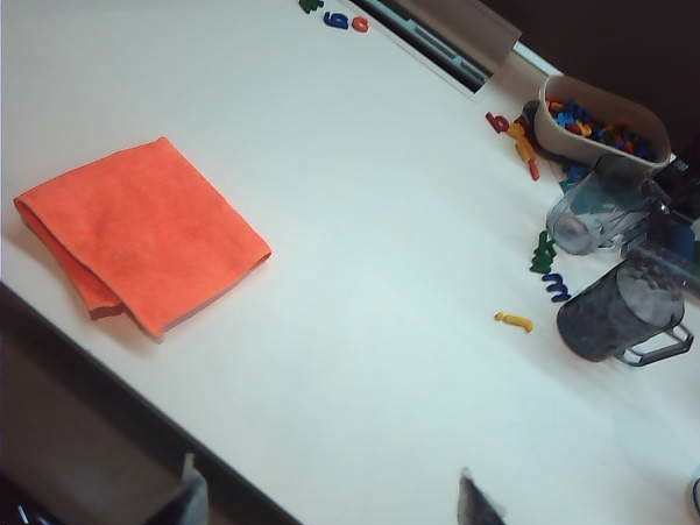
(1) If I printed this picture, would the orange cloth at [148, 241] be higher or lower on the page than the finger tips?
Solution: Higher.
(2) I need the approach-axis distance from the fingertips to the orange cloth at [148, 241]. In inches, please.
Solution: 13.2 inches.
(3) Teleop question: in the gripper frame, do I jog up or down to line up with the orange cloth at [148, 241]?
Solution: Down.
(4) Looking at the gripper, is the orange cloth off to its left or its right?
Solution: Left.
